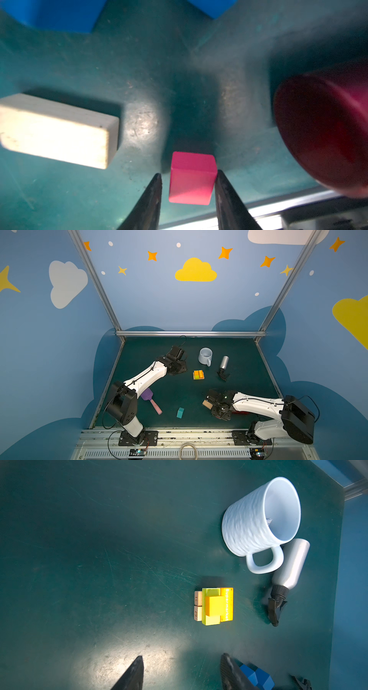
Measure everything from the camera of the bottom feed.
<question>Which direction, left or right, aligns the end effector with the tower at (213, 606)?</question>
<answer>right</answer>
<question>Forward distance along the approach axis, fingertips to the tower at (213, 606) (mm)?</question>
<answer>111 millimeters</answer>
